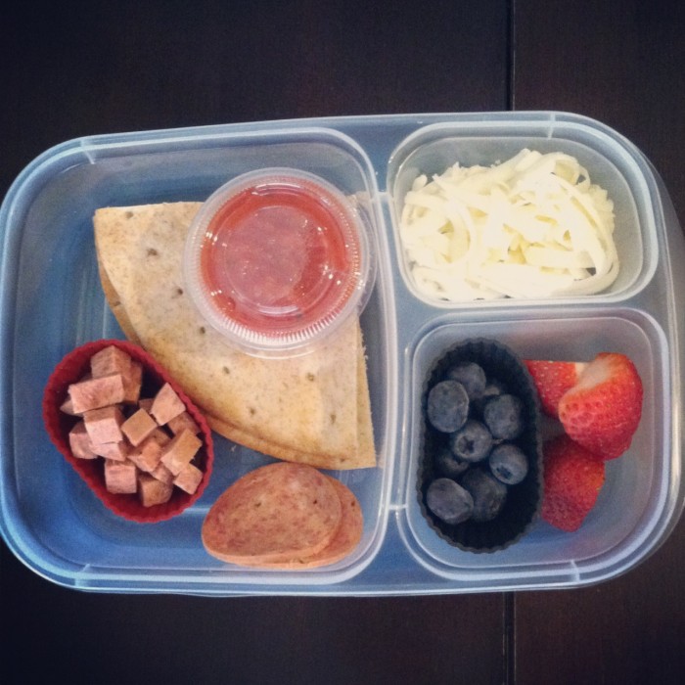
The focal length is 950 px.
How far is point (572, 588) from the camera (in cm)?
36.6
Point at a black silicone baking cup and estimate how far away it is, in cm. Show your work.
Pixel: (526, 441)
Endpoints: (483, 338), (489, 551)
Span in the image = √((489 - 483)² + (551 - 338)²) = 213 px
Real span ≈ 7.8 cm
Distance from the camera = focal length · real span / span in the image = 950 · 7.8 / 213 = 34.8 cm
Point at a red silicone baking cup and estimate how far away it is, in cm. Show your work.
Pixel: (96, 465)
Endpoints: (65, 357), (180, 512)
Span in the image = √((180 - 65)² + (512 - 357)²) = 193 px
Real span ≈ 7.2 cm
Distance from the camera = focal length · real span / span in the image = 950 · 7.2 / 193 = 35.4 cm
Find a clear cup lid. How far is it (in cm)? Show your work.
Pixel: (278, 261)
Endpoints: (188, 291), (366, 230)
Span in the image = √((366 - 188)² + (291 - 230)²) = 188 px
Real span ≈ 7.1 cm
Distance from the camera = focal length · real span / span in the image = 950 · 7.1 / 188 = 35.9 cm
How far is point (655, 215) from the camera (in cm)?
36.3
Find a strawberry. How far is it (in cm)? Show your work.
Pixel: (604, 405)
Endpoints: (593, 451), (616, 353)
Span in the image = √((616 - 593)² + (451 - 353)²) = 101 px
Real span ≈ 3.7 cm
Distance from the camera = focal length · real span / span in the image = 950 · 3.7 / 101 = 34.8 cm
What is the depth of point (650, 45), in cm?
38.2
